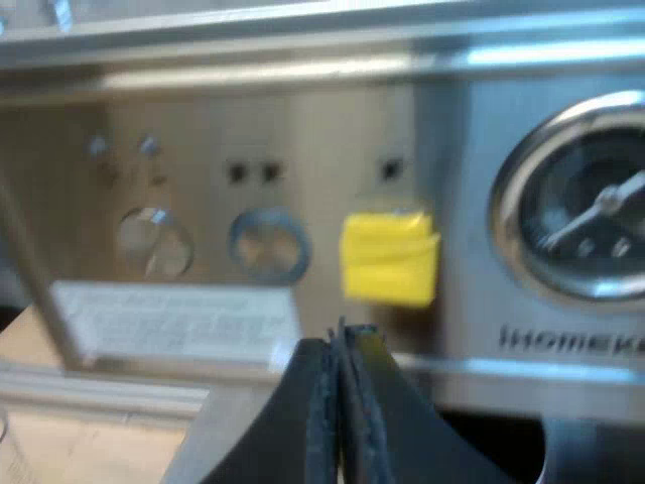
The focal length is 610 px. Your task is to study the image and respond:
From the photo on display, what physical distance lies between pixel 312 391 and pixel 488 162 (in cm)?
5.6

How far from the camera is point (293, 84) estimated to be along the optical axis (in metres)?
0.121

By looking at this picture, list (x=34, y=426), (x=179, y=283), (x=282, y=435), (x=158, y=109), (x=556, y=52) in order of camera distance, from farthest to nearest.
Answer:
(x=34, y=426) → (x=179, y=283) → (x=158, y=109) → (x=556, y=52) → (x=282, y=435)

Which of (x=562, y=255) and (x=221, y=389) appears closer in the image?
(x=562, y=255)

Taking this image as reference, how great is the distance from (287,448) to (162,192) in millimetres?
78

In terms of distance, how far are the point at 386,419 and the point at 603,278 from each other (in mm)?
66

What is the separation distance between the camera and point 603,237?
0.124 metres

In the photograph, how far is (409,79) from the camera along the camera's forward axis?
0.377ft

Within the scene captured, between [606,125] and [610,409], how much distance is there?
0.227ft

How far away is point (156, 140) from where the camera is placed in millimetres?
134

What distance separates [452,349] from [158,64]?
3.58 inches

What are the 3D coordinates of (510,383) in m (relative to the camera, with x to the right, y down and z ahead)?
(0.042, 0.031, 0.147)

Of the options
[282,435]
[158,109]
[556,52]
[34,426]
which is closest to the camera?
[282,435]

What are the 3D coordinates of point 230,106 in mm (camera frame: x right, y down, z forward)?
(-21, -30, 126)

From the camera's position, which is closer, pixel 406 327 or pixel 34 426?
pixel 406 327

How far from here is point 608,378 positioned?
0.140 meters

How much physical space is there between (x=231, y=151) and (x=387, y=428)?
7.1 cm

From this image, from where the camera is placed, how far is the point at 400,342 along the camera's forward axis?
149 millimetres

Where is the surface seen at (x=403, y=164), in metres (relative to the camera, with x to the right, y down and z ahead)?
(0.014, -0.018, 0.124)

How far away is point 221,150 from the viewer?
13.2cm

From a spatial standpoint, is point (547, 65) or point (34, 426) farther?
point (34, 426)

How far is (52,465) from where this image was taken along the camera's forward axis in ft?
1.520

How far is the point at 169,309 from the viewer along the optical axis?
0.160 metres
